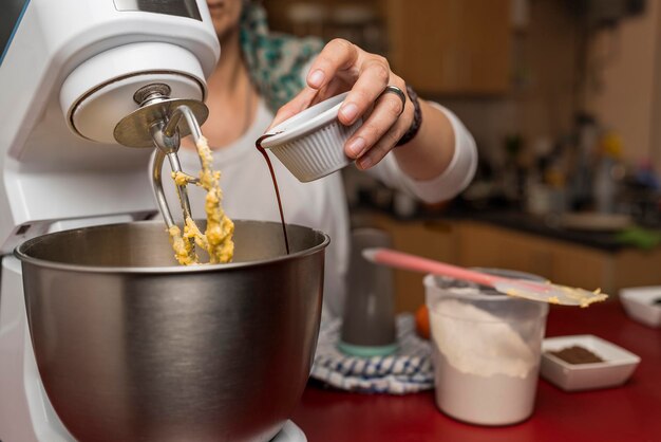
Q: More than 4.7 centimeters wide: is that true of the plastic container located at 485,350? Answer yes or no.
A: yes
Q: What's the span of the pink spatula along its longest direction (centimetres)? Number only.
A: 23.7
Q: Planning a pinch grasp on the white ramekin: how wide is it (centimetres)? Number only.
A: 7.5
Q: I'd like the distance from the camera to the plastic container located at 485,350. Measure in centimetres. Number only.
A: 95.7
